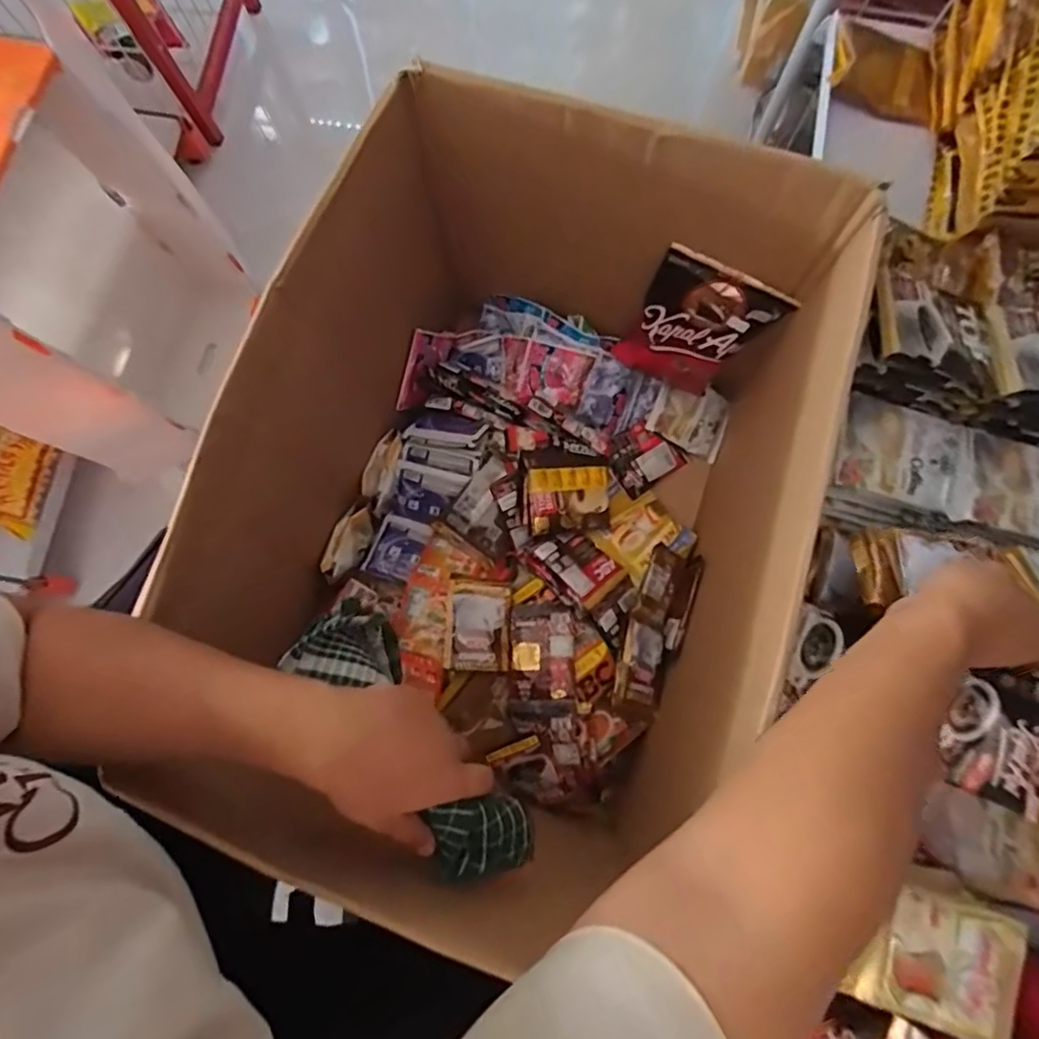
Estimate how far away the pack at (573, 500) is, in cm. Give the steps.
Edges: (522, 495), (611, 495)
Physical size ≈ 10.4 cm
Size in pixels = 611 − 522 = 89 px
Focal length ≈ 580 px
Depth = focal length × physical size / size in pixels = 580 × 10.4 / 89 = 67.8 cm
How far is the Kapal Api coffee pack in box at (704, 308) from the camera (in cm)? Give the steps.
Edges: (669, 246), (793, 312)
Physical size ≈ 15.2 cm
Size in pixels = √((793 − 669)² + (312 − 246)²) = 140 px
Depth = focal length × physical size / size in pixels = 580 × 15.2 / 140 = 63.0 cm
